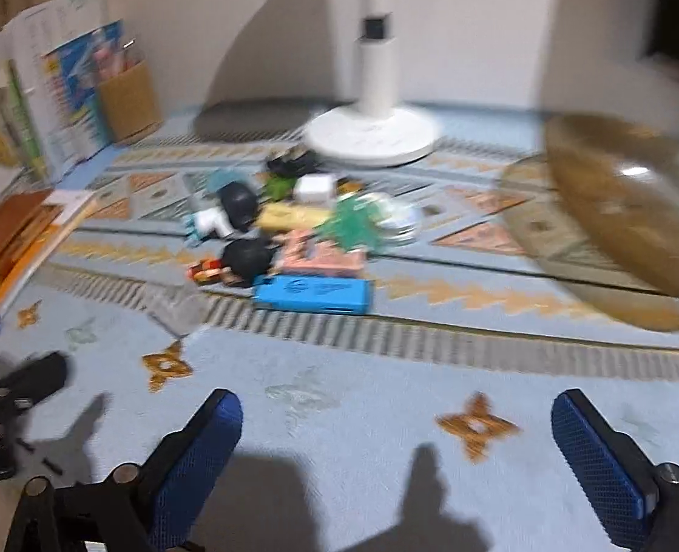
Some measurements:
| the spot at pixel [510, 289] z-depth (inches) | 9.8 |
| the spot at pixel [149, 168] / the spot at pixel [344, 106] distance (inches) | 10.7 |
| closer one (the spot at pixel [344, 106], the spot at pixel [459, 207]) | spot at pixel [459, 207] |
